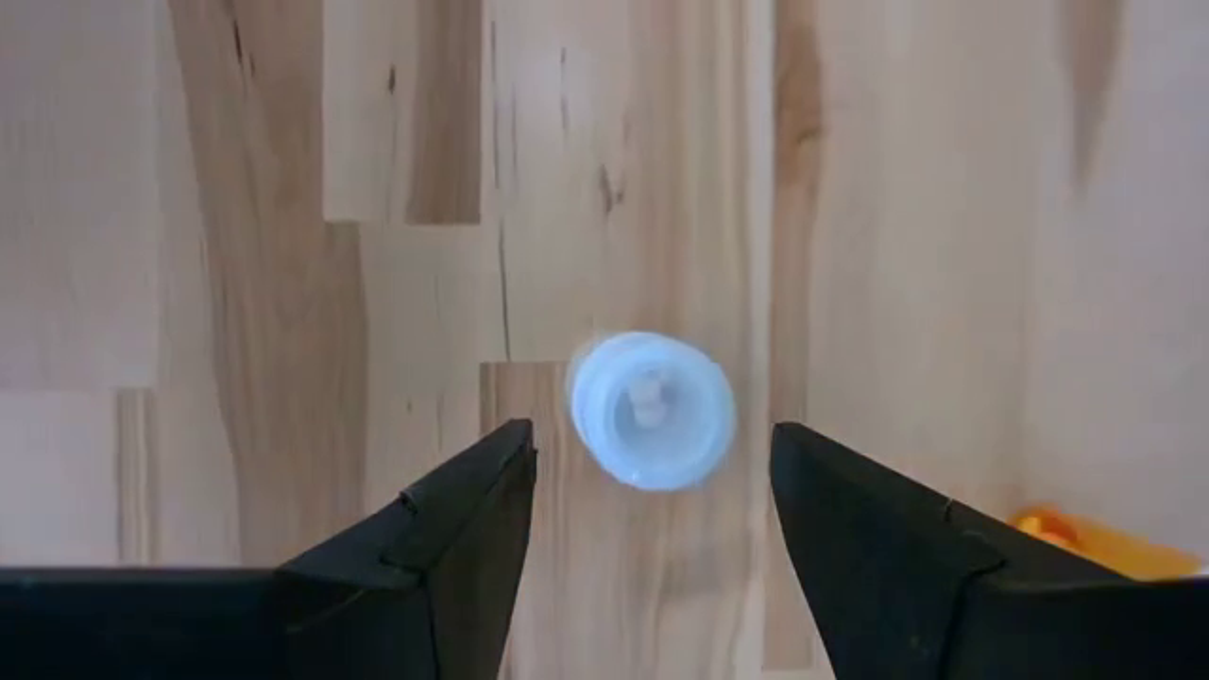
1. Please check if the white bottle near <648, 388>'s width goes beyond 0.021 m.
Yes.
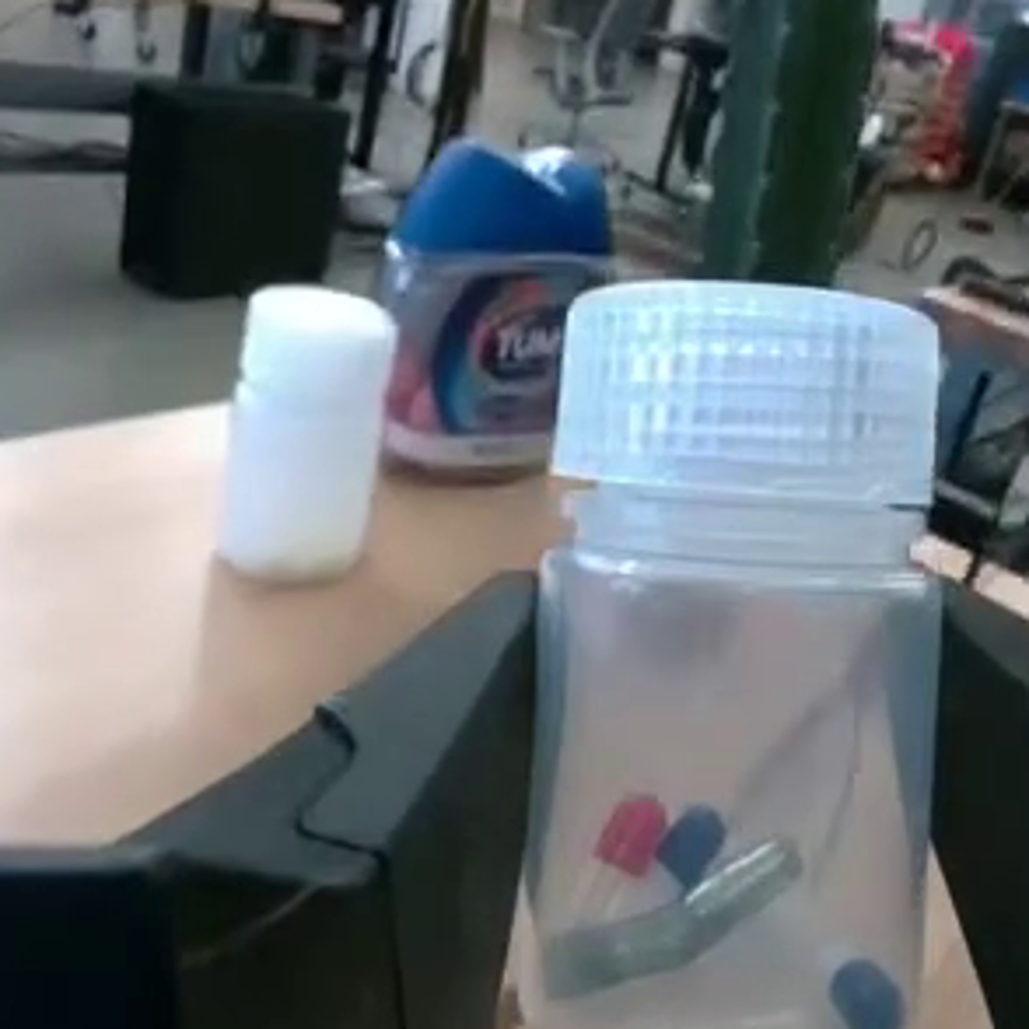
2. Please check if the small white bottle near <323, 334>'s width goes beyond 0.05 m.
No.
